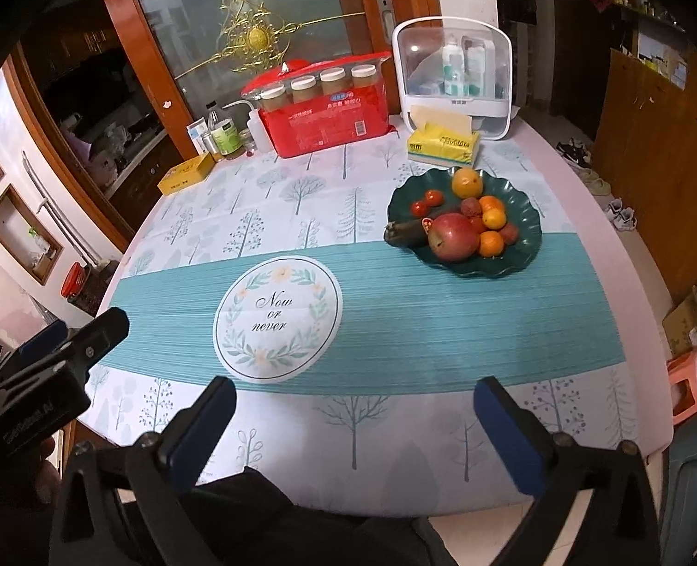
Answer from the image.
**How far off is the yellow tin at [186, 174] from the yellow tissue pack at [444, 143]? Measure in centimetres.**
70.4

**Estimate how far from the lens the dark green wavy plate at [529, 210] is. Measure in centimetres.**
37.5

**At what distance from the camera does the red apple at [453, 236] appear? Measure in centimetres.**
32.7

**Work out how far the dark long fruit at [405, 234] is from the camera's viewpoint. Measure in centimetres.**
35.2

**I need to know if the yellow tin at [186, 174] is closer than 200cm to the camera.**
yes

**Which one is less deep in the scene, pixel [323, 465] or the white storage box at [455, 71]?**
pixel [323, 465]

